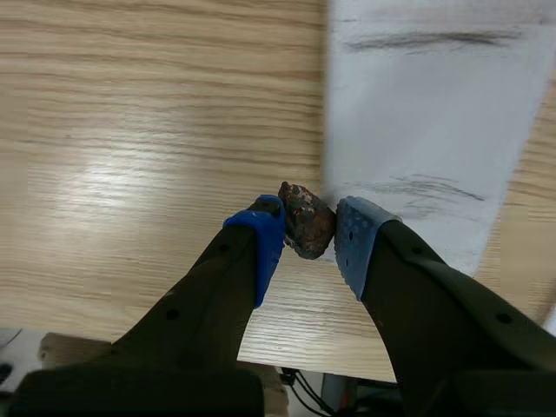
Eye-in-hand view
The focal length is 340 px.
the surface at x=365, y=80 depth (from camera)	4 inches
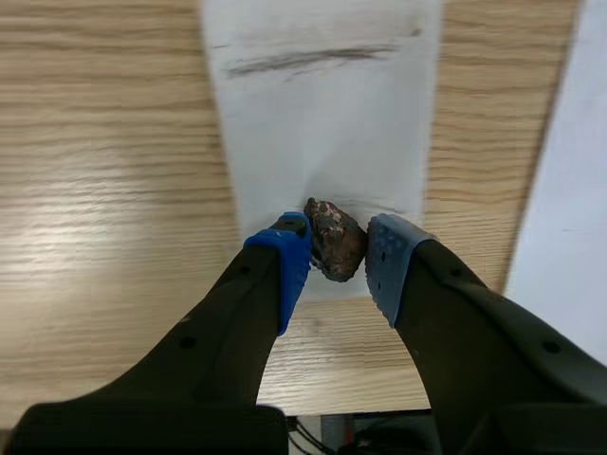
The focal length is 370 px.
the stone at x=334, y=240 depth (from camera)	5 inches
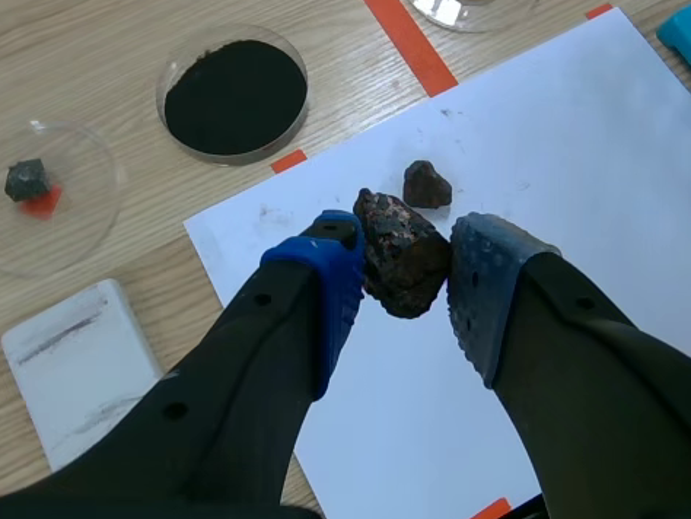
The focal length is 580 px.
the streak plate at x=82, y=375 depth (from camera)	11 inches
